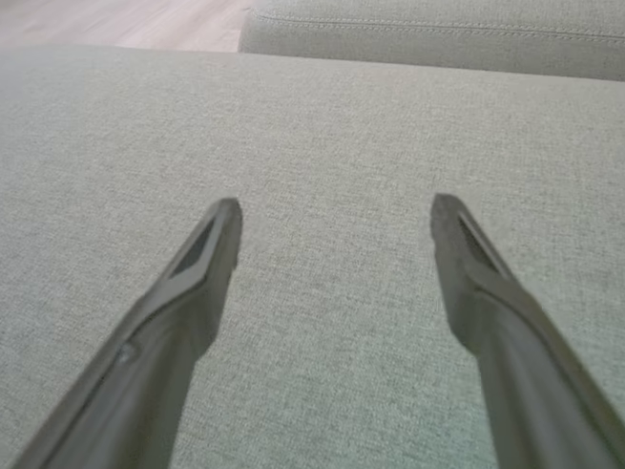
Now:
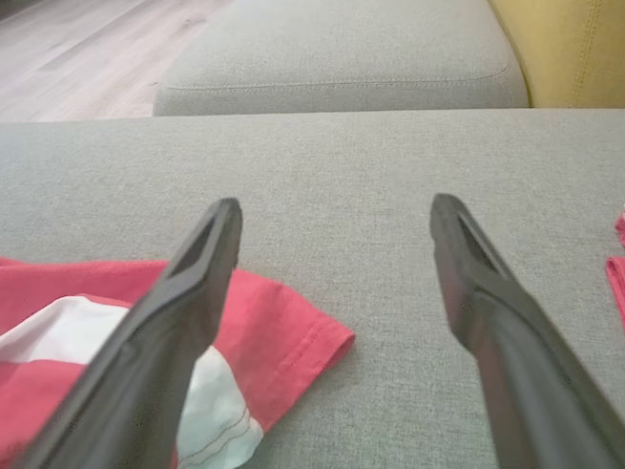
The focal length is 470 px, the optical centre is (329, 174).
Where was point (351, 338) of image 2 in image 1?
out of view
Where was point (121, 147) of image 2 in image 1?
[189, 94]
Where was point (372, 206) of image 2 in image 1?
[571, 260]
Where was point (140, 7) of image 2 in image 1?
out of view
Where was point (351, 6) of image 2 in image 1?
out of view
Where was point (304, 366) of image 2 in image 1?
out of view
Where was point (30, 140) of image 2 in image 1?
[85, 71]
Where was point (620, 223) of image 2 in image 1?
out of view
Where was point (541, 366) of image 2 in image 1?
on the gripper
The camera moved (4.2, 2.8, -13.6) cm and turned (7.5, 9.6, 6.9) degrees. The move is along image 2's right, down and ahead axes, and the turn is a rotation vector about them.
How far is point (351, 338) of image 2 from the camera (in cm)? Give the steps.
In image 1: out of view, so can't triangulate
Estimated depth ≈ 24.8 cm
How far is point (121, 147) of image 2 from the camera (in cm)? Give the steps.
In image 1: (189, 94)
Lens distortion: small
With the camera's turn undone = (189, 94) rotated by (-7.5, -9.6, -6.9) degrees = (95, 176)
Shift in y = 176 − 147 = 29 px
Pixels from centre = 176 − 174 = 2 px
Depth = (focal length × move down − pixels from centre × move ahead) / shift = (470 × 2.8 − 2 × (-13.6)) / 29 = (1316 − (-27.2)) / 29 = 1343.2 / 29 = 46.3 cm
